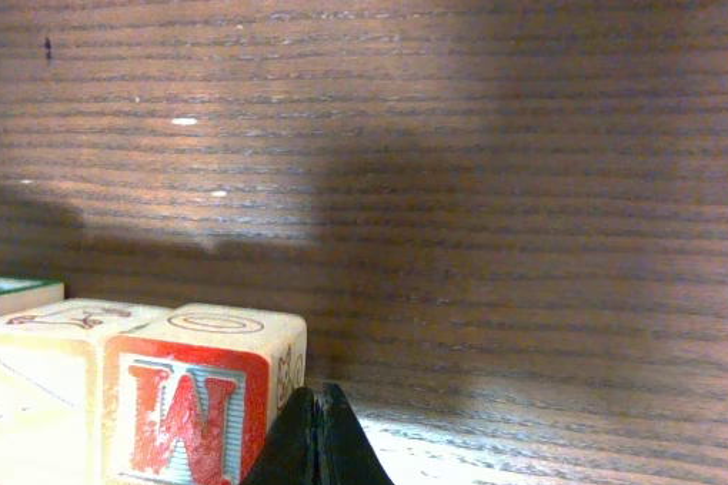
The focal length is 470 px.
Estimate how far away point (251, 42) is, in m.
0.097
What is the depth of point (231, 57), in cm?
9.9
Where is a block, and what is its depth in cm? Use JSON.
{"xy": [204, 370], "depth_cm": 7.6}
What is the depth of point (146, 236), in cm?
10.8
